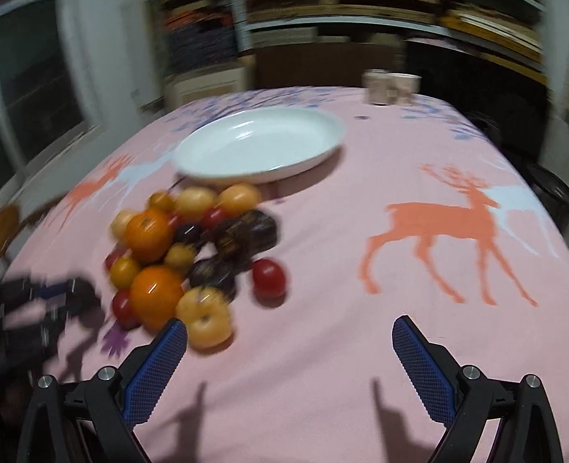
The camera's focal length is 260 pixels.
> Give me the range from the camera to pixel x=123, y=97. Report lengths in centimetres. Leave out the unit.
122.2
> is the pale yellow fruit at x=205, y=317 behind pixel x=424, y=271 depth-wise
No.
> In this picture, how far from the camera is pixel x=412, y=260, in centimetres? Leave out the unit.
20.1
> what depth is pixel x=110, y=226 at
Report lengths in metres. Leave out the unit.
0.242
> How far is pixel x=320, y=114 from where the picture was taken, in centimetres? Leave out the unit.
40.2
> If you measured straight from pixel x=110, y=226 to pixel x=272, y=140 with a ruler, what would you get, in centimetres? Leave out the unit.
27.7
